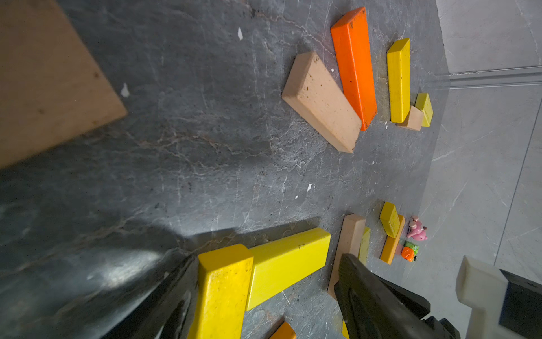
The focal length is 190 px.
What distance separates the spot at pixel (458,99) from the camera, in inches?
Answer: 23.0
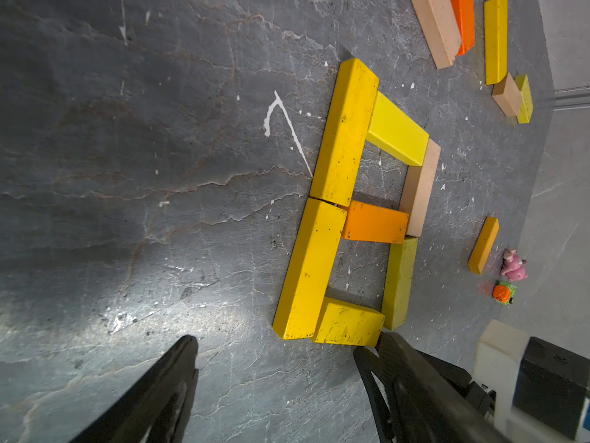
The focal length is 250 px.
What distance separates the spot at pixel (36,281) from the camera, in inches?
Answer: 3.8
